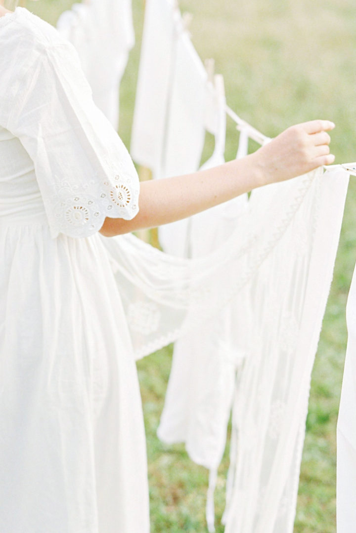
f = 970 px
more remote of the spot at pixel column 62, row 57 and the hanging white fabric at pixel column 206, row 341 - the hanging white fabric at pixel column 206, row 341
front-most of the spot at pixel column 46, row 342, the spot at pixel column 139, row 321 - the spot at pixel column 46, row 342
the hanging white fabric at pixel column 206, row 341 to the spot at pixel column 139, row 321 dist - 0.25 m
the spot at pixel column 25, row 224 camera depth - 1.26 m
